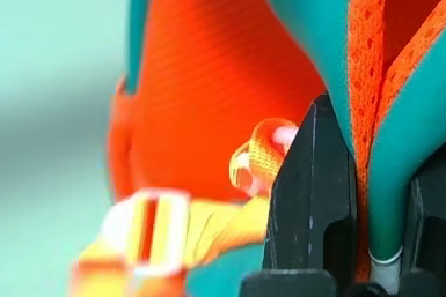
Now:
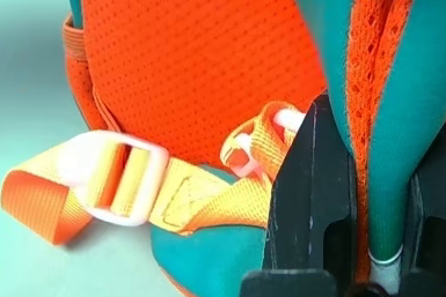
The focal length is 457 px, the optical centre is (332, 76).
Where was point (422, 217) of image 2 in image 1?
on the gripper
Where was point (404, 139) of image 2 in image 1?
moved
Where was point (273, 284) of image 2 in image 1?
on the gripper
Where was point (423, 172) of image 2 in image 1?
on the gripper
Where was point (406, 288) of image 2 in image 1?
on the gripper
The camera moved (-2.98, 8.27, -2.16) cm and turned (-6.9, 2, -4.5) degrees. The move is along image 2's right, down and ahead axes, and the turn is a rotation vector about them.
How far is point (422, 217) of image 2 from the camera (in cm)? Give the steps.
In image 1: it moves with the camera, so can't triangulate
Depth by eye: about 8.2 cm
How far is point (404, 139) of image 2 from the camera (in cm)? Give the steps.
In image 1: it moved, so can't triangulate
Depth by eye: about 8.7 cm
